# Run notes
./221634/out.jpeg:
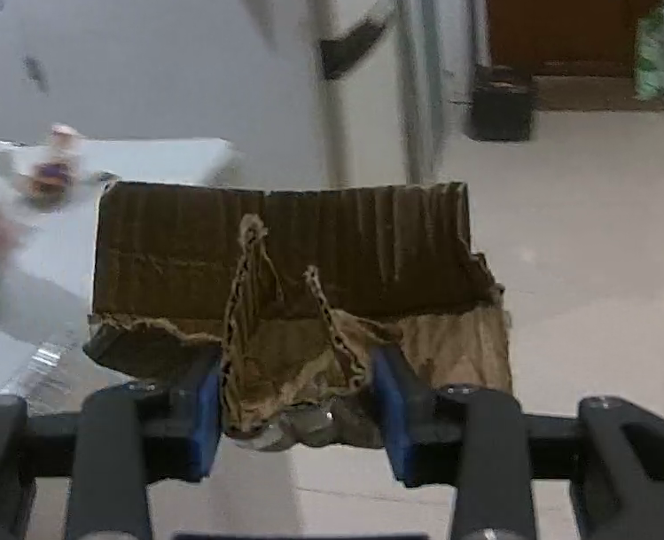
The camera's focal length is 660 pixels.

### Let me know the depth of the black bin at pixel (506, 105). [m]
2.35 m.

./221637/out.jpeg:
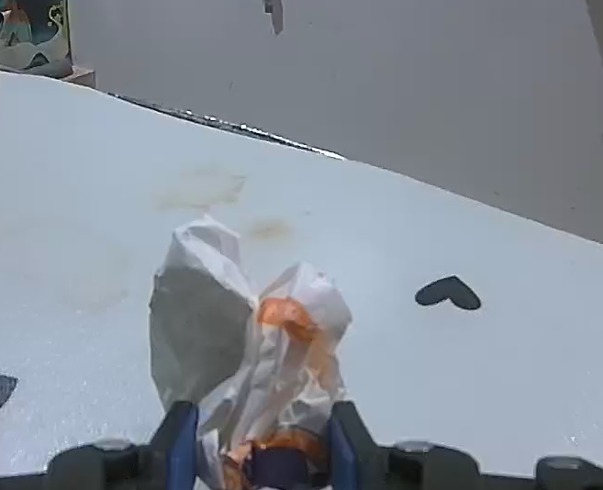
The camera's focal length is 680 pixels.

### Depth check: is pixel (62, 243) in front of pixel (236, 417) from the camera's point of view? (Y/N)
N.

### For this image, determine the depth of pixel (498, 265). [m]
0.30 m.

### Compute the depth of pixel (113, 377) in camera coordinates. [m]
0.24 m.

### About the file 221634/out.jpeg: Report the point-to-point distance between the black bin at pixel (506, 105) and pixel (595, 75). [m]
0.82 m.

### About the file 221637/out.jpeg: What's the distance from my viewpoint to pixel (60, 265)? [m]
0.31 m.

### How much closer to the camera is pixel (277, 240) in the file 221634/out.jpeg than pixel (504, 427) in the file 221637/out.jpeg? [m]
0.05 m.

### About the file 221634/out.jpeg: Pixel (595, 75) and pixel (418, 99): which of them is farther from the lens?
Pixel (595, 75).

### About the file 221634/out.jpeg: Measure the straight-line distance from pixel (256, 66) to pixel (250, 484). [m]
0.73 m.

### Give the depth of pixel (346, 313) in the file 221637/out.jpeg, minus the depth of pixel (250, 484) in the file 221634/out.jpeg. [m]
-0.45 m.

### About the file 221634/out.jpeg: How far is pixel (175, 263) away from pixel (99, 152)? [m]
0.46 m.

